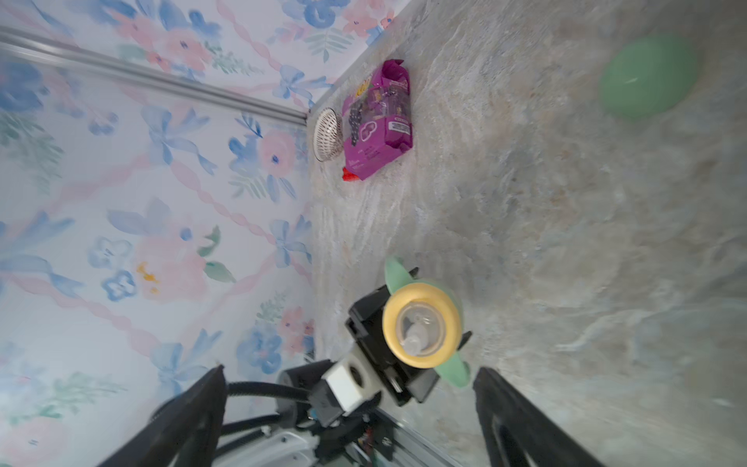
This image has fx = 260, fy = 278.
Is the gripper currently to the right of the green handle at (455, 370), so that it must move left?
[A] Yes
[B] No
[B] No
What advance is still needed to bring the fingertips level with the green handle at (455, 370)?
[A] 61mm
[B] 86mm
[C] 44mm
[B] 86mm
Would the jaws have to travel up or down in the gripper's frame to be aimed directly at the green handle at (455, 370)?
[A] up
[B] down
[B] down
